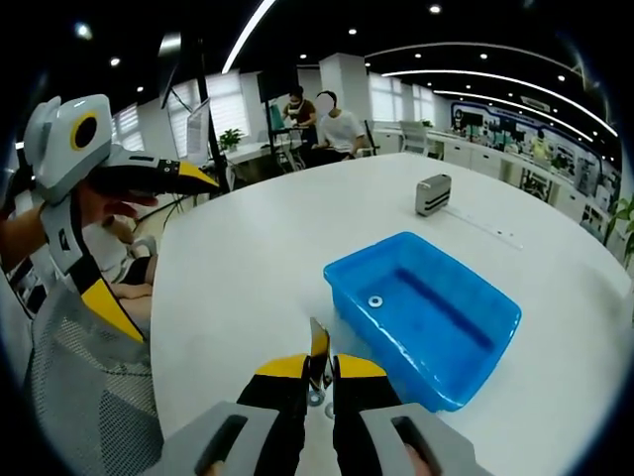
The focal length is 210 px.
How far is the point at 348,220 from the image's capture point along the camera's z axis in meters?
0.382

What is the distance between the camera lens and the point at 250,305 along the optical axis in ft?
0.769

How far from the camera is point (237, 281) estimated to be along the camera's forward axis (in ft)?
0.893

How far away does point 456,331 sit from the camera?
0.168 meters

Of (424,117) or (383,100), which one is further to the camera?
(424,117)

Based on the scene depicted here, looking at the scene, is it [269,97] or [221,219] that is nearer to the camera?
[221,219]

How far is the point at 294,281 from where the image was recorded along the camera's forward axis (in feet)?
0.863

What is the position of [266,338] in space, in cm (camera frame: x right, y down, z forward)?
(-5.4, 8.8, 19.5)

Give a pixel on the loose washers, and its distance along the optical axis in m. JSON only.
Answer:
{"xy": [315, 398], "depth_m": 0.142}

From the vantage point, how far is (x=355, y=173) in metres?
0.654

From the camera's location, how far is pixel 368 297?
223 millimetres

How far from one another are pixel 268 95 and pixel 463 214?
1881mm

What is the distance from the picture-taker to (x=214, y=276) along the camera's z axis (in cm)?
28.6

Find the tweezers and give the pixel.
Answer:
(319, 342)

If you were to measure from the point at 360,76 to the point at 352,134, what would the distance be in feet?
7.315

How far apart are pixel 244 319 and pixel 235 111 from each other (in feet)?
14.961

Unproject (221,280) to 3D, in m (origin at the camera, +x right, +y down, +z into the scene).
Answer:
(-0.143, 0.041, 0.278)

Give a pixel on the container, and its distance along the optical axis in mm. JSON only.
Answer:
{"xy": [466, 338], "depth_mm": 159}

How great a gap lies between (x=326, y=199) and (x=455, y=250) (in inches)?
11.93

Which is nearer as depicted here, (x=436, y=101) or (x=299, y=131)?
(x=299, y=131)
